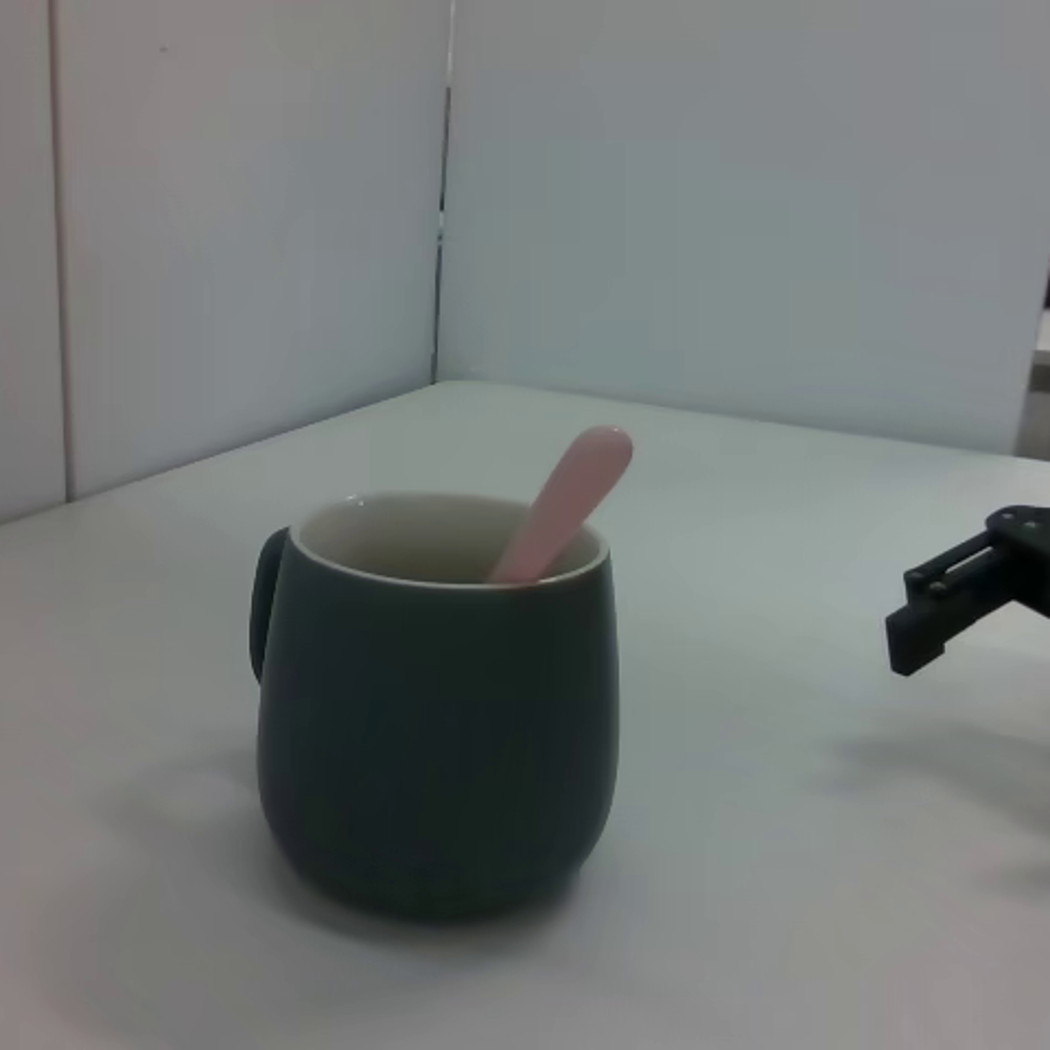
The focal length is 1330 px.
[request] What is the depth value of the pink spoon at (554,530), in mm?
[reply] 328 mm.
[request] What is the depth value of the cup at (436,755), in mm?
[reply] 305 mm.
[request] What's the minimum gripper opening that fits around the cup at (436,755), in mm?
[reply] 89 mm.
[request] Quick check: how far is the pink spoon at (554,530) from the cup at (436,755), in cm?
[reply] 6.4 cm.
